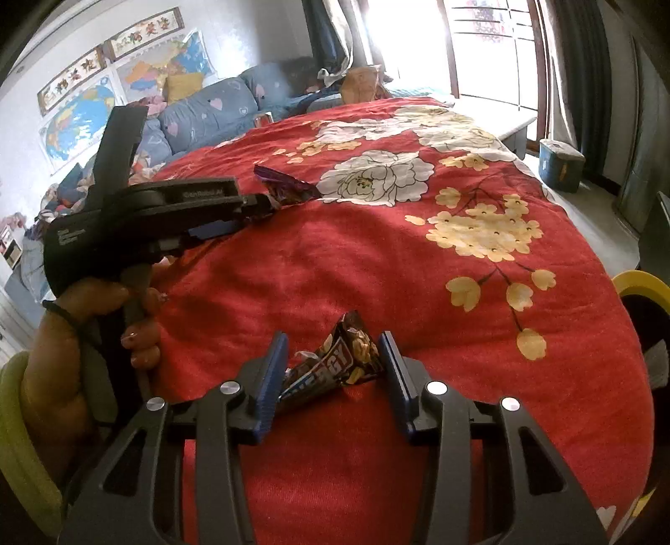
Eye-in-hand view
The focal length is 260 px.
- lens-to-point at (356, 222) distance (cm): 18.1
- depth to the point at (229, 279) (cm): 17.5
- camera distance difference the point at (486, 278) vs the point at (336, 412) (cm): 2.4
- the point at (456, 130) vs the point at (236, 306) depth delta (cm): 11.3
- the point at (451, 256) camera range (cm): 13.6
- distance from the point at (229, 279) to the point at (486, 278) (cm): 16.6
